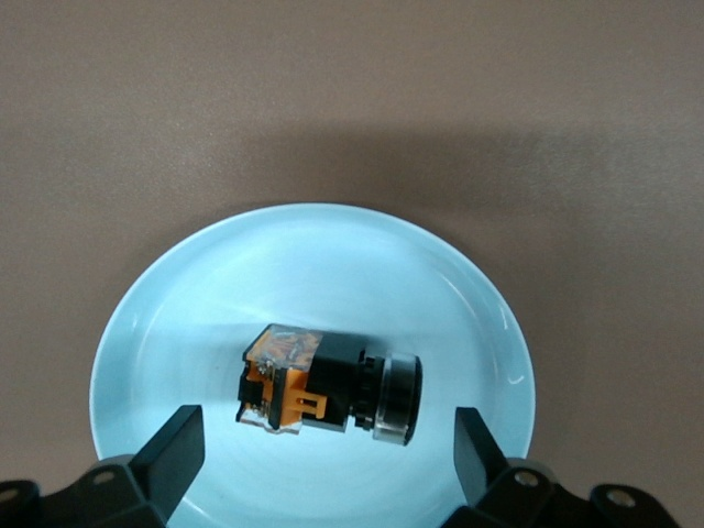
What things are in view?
A push-button switch on a light blue plate, a brownish surface, and two black gripper fingers.
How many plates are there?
Just one
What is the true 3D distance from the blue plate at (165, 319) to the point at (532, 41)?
roughly 7.2 inches
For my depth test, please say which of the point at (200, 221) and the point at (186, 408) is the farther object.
the point at (200, 221)
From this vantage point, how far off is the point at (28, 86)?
roughly 6.3 inches
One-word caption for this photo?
Switch
